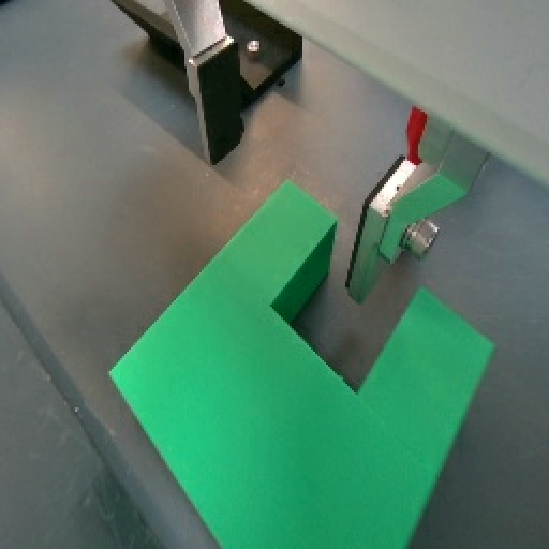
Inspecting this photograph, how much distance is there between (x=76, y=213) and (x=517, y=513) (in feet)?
0.782

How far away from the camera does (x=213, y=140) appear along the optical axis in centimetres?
17.3

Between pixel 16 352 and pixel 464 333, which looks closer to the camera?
pixel 464 333

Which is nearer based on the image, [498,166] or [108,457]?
[108,457]

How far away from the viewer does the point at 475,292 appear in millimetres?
165

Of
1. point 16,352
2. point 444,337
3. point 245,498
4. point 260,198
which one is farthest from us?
point 260,198

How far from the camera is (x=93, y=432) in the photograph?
141mm

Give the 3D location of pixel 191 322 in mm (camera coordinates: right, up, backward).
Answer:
(-29, -14, -129)

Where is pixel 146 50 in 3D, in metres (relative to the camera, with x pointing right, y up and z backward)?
(-0.100, 0.139, -0.274)

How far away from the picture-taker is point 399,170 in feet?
0.390

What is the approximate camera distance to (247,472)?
105 millimetres

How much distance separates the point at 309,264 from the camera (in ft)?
0.484

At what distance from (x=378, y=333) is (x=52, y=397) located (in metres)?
0.143

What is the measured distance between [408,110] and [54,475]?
0.248 metres

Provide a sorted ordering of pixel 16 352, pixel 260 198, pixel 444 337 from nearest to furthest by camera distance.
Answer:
pixel 444 337 < pixel 16 352 < pixel 260 198

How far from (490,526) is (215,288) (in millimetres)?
122

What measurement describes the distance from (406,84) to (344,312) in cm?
10.5

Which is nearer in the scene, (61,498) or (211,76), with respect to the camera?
(61,498)

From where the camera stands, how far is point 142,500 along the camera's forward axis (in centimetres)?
12.9

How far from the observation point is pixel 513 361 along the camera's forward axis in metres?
0.149

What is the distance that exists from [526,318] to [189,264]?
0.167 meters

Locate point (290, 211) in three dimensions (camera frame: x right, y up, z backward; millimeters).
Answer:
(10, 21, -152)

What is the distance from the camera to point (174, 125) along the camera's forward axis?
0.755ft
